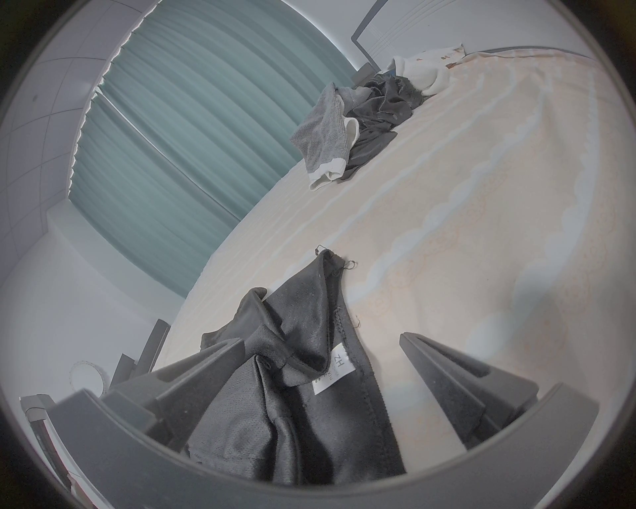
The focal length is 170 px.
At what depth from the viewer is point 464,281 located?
0.071 metres

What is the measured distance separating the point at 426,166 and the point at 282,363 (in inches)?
8.41

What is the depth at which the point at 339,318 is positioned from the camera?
0.359 feet

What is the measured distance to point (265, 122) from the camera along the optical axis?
1.169 metres

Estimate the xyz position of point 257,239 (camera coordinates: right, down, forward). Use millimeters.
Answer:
(-158, -41, 434)

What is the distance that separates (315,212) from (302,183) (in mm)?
257

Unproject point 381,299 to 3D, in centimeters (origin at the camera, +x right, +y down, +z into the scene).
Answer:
(4.0, 2.7, 10.2)

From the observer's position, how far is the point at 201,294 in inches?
23.31

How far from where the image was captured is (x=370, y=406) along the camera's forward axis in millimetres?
64

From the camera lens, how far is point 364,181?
0.213 metres

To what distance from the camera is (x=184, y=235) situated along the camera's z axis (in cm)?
162.1

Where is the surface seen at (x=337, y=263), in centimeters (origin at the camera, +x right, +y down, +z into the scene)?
(1.6, 0.7, 13.7)

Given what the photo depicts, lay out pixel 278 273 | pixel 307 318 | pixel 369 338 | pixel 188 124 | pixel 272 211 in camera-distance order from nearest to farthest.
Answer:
pixel 369 338 → pixel 307 318 → pixel 278 273 → pixel 272 211 → pixel 188 124

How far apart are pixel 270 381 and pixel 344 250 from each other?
0.122m

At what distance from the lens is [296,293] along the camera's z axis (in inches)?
5.46

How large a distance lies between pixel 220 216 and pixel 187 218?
1.275ft

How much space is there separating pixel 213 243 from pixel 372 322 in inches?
80.45

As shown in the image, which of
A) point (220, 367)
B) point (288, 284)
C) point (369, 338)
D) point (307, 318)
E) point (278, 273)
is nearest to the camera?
point (220, 367)

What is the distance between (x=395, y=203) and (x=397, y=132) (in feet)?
0.704

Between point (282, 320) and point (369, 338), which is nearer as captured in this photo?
point (369, 338)

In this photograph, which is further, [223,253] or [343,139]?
[223,253]

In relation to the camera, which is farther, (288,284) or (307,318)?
(288,284)

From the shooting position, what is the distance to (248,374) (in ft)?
0.353
